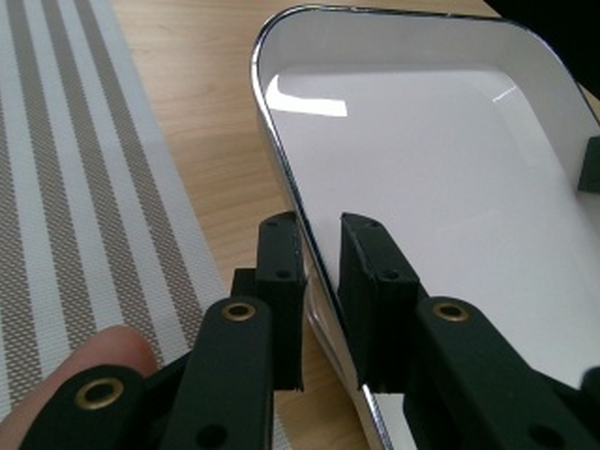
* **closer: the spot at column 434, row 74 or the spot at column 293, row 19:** The spot at column 293, row 19
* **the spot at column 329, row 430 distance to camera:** 18 cm
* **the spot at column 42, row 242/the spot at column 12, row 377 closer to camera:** The spot at column 12, row 377
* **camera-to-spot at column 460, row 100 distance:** 21 cm
